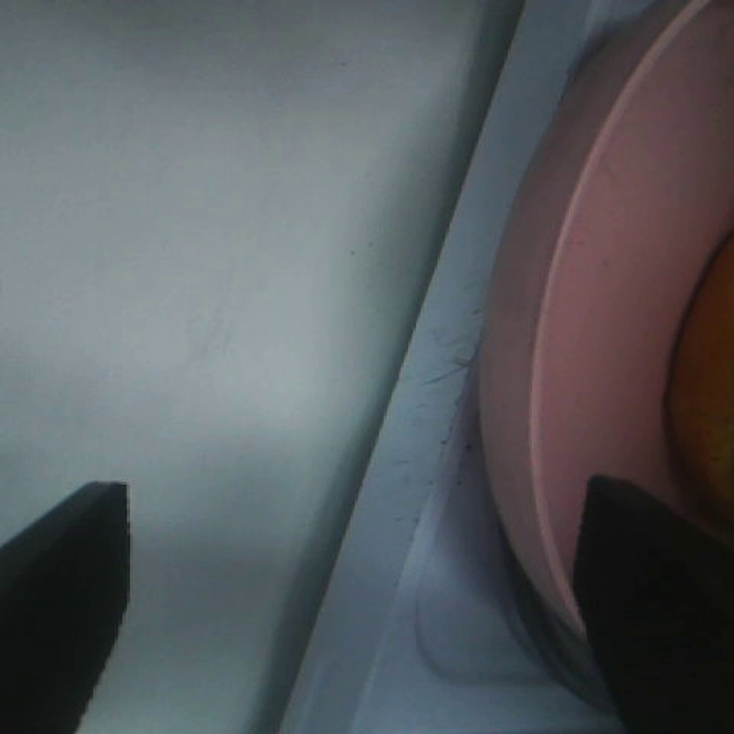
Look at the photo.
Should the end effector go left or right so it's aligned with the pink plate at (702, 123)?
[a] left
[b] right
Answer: [b] right
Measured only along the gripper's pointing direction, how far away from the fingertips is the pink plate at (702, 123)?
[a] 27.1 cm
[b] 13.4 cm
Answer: [b] 13.4 cm
